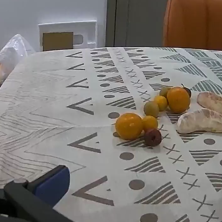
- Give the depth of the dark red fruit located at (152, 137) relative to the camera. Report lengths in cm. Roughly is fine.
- The depth is 31cm.
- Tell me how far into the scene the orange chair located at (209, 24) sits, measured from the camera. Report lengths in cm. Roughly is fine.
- It's roughly 90cm from the lens.
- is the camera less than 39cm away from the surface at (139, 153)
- yep
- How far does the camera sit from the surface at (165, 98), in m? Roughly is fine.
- It's roughly 0.40m from the lens.
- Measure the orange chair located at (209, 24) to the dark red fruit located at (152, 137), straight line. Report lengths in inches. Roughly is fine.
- Somewhere around 31in.
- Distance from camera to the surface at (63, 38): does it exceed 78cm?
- yep
